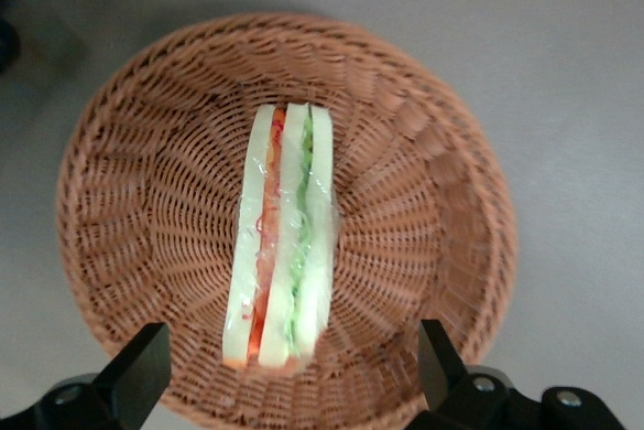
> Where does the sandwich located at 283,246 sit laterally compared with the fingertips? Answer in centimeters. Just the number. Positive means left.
2.3
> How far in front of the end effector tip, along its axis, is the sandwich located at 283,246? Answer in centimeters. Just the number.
5.8
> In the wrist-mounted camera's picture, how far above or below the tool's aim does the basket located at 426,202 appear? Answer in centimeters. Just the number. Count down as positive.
-1.8
